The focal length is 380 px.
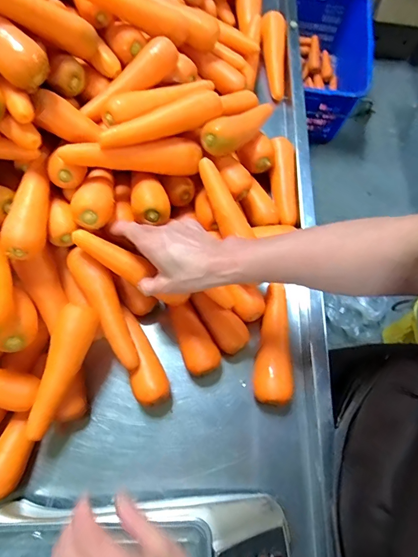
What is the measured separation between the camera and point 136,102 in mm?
484

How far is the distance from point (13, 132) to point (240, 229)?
290 millimetres

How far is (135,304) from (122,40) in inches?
14.31

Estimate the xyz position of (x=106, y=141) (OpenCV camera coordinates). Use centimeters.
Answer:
(-12.2, -16.4, 44.8)

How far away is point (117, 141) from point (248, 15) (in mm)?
458

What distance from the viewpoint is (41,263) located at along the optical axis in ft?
1.516

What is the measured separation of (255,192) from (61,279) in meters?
0.310

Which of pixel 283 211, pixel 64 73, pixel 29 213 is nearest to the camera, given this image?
pixel 29 213

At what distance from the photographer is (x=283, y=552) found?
0.426 metres

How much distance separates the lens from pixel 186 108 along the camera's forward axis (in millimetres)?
473

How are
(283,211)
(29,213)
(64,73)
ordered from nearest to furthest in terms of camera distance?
(29,213), (64,73), (283,211)

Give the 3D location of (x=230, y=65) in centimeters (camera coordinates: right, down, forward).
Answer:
(3.6, -34.8, 61.1)

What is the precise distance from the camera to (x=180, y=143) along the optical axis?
1.627 feet

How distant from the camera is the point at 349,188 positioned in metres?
1.624

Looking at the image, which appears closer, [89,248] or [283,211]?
[89,248]

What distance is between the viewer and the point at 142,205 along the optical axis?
47.2 centimetres

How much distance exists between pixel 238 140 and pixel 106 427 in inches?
16.67

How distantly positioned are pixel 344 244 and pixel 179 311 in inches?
9.78

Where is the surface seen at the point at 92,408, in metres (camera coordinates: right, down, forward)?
(-0.156, 0.174, 0.509)

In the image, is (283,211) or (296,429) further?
(283,211)

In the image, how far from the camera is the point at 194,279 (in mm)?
409

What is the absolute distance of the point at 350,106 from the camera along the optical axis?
141.5 centimetres
